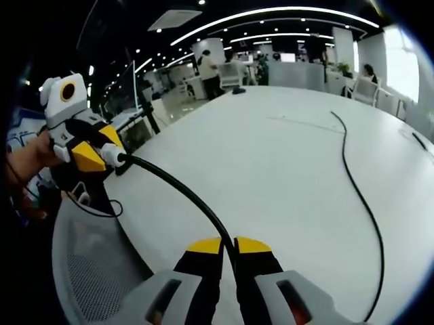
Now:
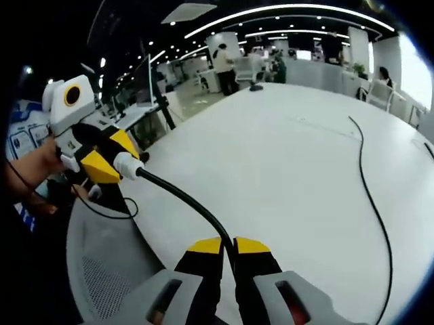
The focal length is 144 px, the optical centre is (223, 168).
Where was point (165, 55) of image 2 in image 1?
[152, 63]
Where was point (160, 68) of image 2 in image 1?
[147, 76]
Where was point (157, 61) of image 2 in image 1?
[144, 70]
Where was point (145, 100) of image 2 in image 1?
[130, 107]
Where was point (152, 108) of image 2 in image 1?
[137, 113]
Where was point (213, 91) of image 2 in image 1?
[200, 98]
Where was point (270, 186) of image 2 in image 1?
[252, 179]
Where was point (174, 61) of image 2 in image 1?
[161, 69]
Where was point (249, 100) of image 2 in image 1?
[232, 102]
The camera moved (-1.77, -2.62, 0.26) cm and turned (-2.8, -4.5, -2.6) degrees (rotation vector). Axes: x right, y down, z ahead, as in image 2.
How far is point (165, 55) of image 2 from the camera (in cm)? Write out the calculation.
Match in image 1: (152, 63)
Lens distortion: too large to triangulate
Estimated depth ≈ 397.1 cm
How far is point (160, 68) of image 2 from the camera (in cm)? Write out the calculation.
Match in image 1: (147, 76)
Lens distortion: too large to triangulate
Estimated depth ≈ 415.1 cm
